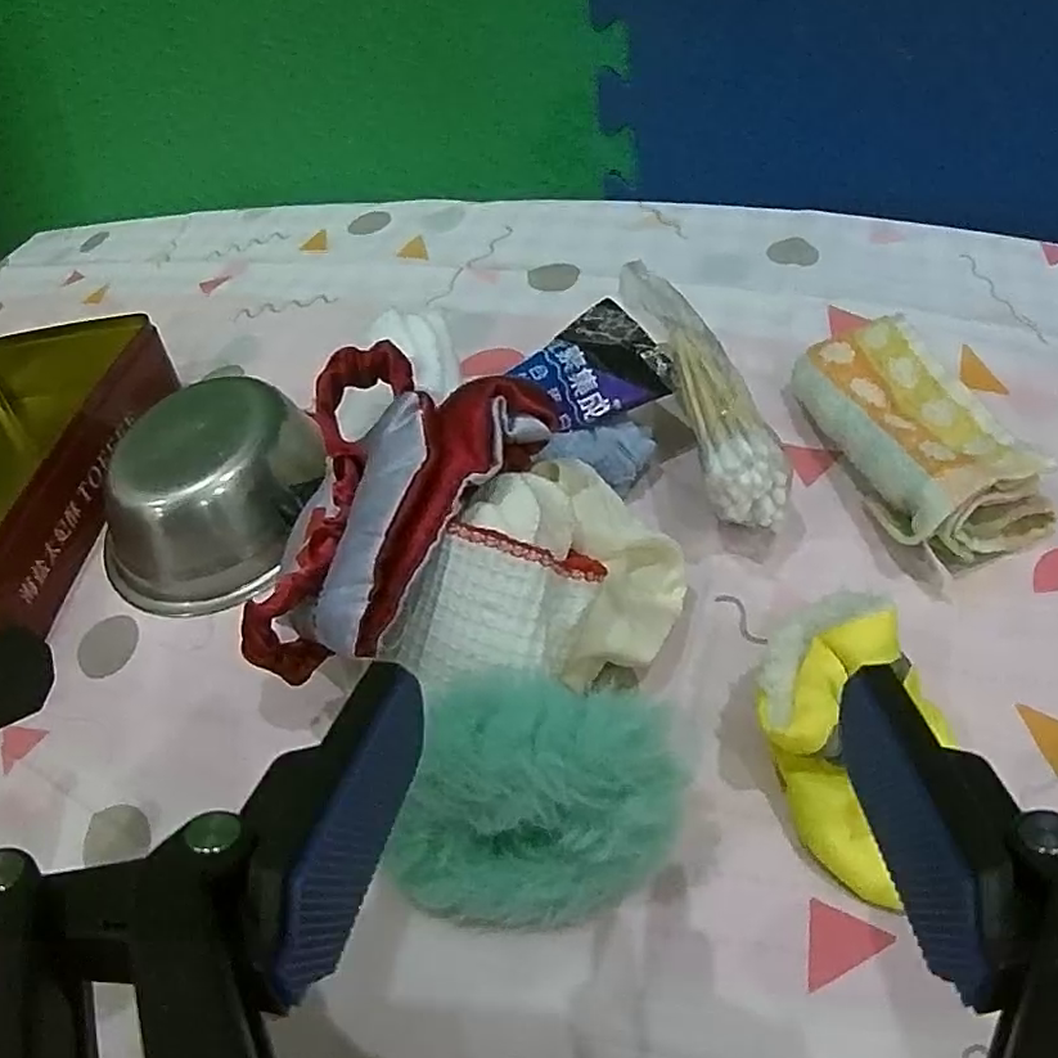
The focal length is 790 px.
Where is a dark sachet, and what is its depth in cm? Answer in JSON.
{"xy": [598, 372], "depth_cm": 30.3}
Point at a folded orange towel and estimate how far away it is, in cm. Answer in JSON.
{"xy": [926, 430], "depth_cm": 29.3}
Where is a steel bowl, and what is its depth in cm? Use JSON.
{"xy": [206, 481], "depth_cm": 28.1}
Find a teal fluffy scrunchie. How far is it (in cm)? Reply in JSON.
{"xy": [546, 789], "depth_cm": 17.1}
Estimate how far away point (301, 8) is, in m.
0.466
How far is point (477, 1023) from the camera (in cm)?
17.1
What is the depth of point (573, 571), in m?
0.218
